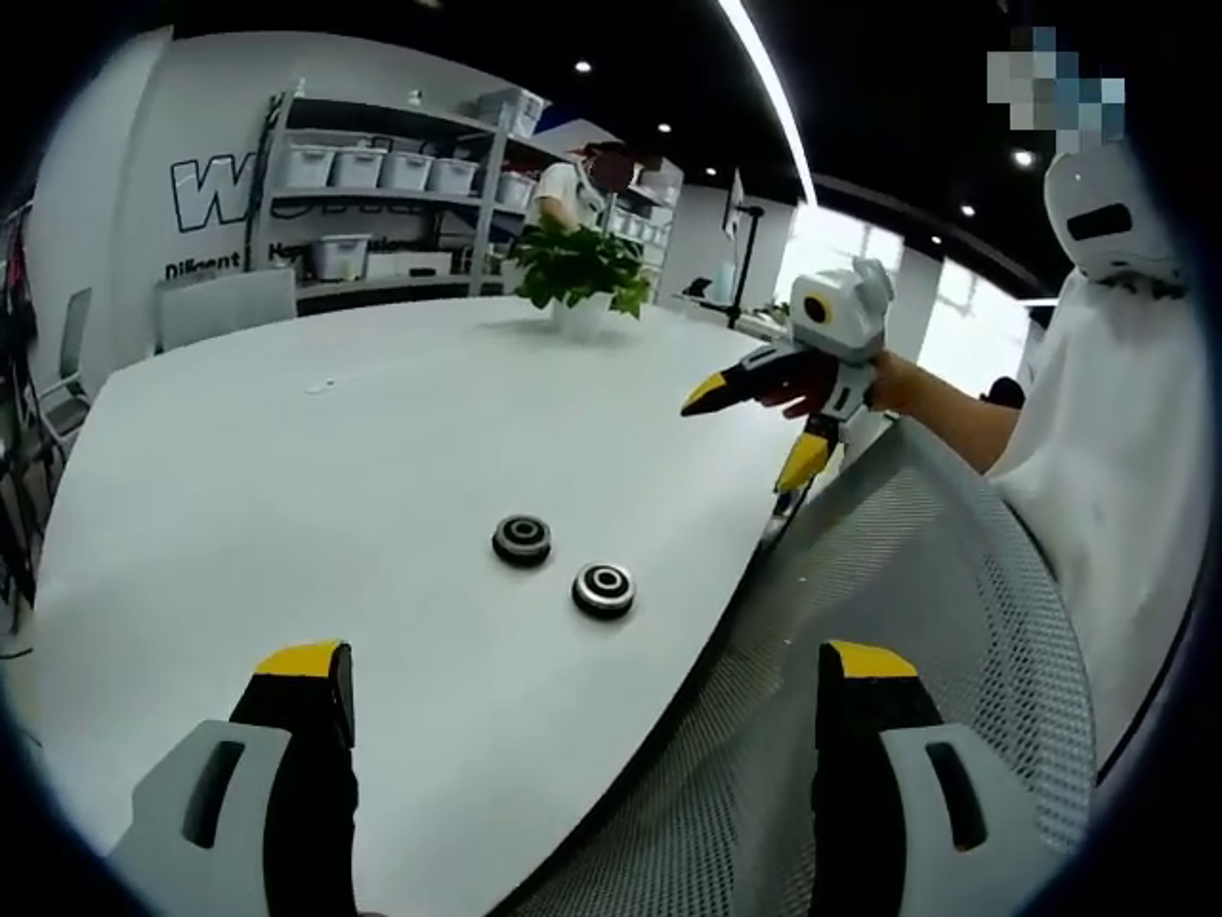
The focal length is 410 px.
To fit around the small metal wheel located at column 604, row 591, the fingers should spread 4 centimetres.
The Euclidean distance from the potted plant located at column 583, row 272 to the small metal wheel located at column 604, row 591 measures 81 centimetres.
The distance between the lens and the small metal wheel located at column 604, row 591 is 26 centimetres.
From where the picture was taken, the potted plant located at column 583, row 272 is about 87 centimetres away.
